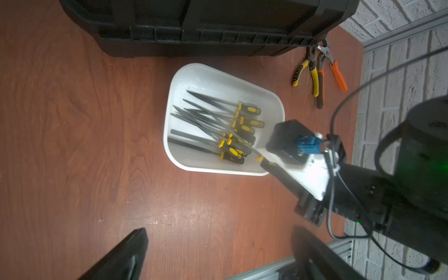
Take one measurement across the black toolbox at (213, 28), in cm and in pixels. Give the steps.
Physical size: about 36.7 cm
Opposite edges: (83, 28), (332, 28)
Apparent size = 332 - 83 = 249 px
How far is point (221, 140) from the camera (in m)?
0.34
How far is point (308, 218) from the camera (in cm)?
18.3
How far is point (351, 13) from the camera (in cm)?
25.7
